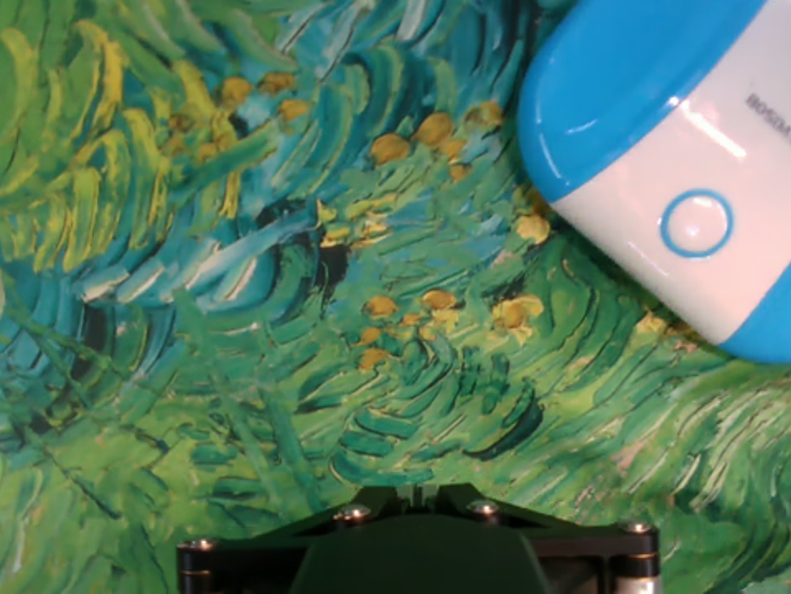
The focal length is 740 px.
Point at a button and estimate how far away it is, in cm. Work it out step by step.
Location: (697, 216)
Edge pixels: (661, 223), (730, 223)
Apparent size = 730 - 661 = 69 px
True size ≈ 2.6 cm
Distance = focal length · true size / apparent size = 740 · 2.6 / 69 = 27.9 cm
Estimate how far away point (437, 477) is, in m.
0.333
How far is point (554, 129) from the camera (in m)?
0.289
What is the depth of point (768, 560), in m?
0.340
